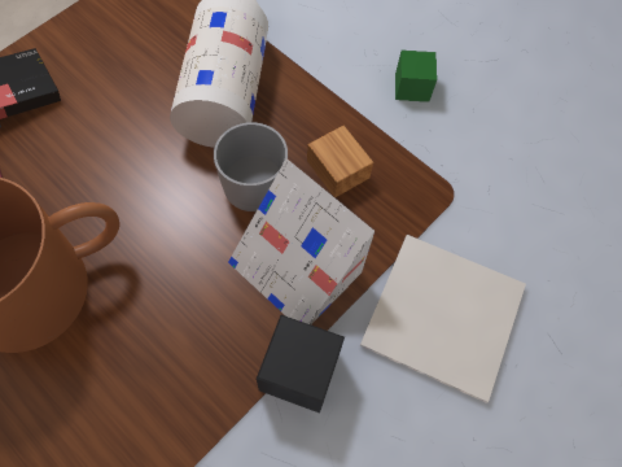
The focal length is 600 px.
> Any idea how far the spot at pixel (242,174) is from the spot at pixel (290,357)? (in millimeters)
Roughly 175 mm
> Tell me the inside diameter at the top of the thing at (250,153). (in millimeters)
Roughly 54 mm
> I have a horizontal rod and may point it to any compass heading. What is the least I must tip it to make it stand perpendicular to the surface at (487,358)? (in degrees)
Roughly 90°
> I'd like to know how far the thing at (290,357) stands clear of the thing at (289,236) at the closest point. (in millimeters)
Roughly 6 mm
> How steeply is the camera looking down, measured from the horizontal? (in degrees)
Roughly 65°
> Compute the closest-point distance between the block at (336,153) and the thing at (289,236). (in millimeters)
Roughly 35 mm
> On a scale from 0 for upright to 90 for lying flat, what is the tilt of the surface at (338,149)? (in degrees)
Roughly 90°
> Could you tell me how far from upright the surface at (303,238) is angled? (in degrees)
Roughly 41°
